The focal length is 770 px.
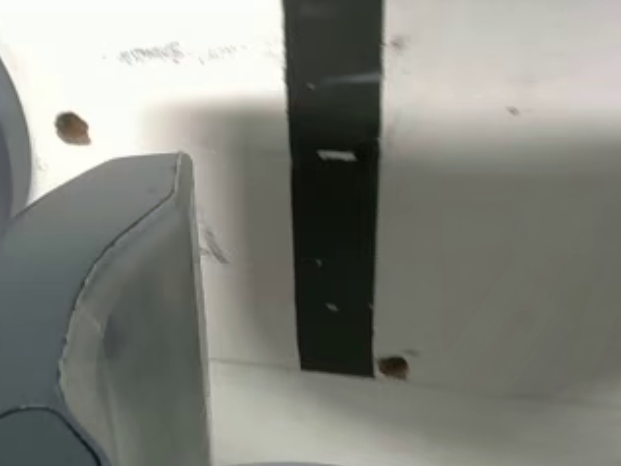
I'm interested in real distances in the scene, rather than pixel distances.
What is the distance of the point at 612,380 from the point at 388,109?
0.302 ft

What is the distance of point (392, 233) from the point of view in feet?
0.604

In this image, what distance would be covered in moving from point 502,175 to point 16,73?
0.111 m

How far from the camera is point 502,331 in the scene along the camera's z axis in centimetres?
19.8

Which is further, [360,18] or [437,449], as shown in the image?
[437,449]

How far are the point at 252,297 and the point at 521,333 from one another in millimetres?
67

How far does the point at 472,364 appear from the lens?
0.205 meters

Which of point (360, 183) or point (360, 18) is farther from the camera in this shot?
point (360, 183)

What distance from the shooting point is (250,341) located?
0.693 feet

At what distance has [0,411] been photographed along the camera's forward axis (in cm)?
7.1

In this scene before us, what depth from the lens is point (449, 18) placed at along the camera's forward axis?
15.3cm

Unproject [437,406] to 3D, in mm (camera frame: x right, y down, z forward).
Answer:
(34, 47, 216)

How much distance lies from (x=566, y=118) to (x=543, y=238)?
30 mm

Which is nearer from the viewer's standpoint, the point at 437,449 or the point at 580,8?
the point at 580,8

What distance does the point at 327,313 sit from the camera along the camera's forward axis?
202 mm

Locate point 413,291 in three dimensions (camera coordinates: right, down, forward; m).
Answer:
(0.024, 0.014, 0.194)

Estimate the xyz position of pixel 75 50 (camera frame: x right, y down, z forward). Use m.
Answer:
(-0.052, -0.041, 0.166)

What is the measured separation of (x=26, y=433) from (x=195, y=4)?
0.361 ft

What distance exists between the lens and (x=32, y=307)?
0.272ft

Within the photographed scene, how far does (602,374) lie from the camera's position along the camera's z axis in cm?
20.1

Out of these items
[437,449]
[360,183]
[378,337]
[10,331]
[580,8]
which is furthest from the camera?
[437,449]

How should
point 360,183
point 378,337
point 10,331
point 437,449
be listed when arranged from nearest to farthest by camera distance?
point 10,331 → point 360,183 → point 378,337 → point 437,449

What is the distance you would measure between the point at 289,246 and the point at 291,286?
0.013 meters
